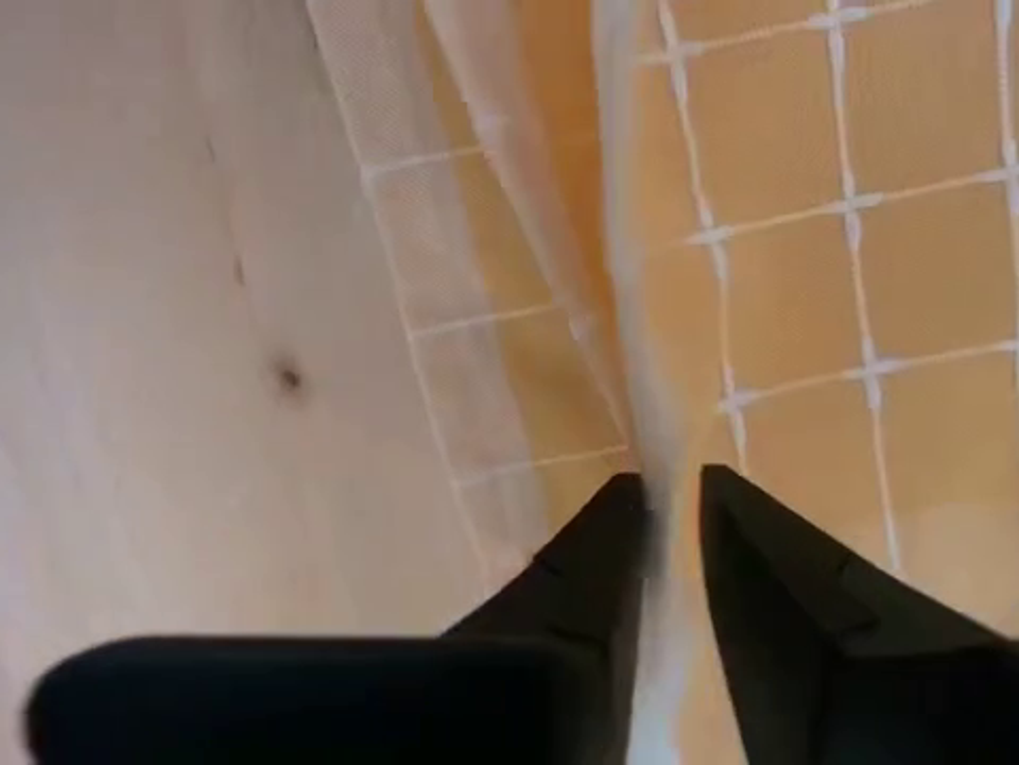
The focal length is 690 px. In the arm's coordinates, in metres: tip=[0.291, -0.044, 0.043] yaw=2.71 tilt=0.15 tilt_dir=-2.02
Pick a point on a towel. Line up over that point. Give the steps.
Towel: at (642, 415)
Where the gripper would land: (655, 439)
Offset right in the picture ≈ -0.003 m
Offset up in the picture ≈ 0.005 m
Picture right, in the arm's axes = (cos(yaw), sin(yaw)) = (cos(2.71), sin(2.71)) = (-0.908, 0.418)
Picture up, in the arm's axes = (-sin(yaw), cos(yaw)) = (-0.418, -0.908)
Move = offset right · picture right + offset up · picture up = -0.003 · (-0.908, 0.418) + 0.005 · (-0.418, -0.908) = (0.001, -0.006) m
Goal = tip + move = (0.291, -0.044) + (0.001, -0.006) = (0.292, -0.050) m
Distance to move = √(0.001² + (-0.006)²) = 0.006 m
Already lined up (within 0.02 m)? 0.006 < 0.02, so yes
